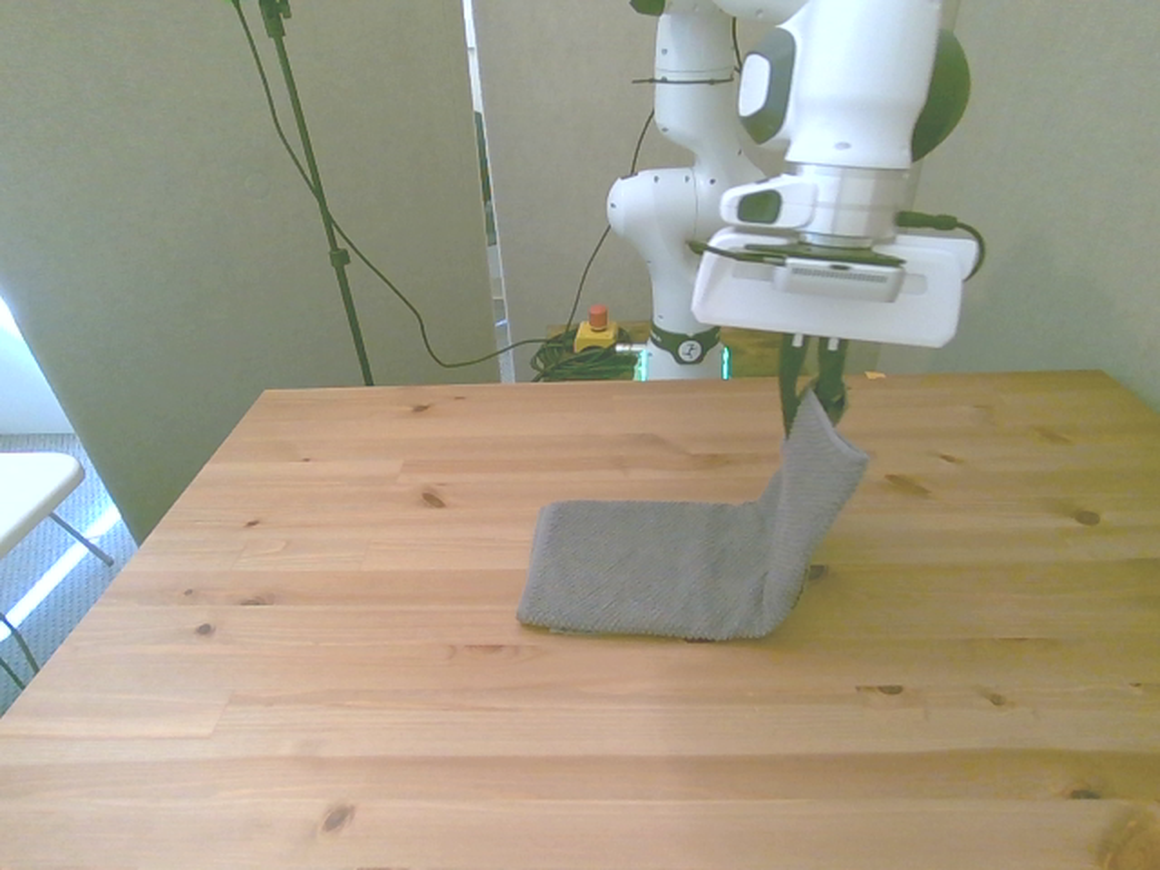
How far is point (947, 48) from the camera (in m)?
0.544
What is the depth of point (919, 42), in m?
0.451
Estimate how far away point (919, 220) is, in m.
0.517
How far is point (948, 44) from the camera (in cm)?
54.7
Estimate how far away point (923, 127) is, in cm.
55.7
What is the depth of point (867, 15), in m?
0.447
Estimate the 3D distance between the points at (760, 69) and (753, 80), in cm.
1.4
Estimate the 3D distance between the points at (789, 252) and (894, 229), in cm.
7.4
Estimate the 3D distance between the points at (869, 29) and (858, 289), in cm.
17.2
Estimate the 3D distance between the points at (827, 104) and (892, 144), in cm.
5.2
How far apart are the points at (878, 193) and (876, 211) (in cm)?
1.2
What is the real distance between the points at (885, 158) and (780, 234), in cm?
8.3
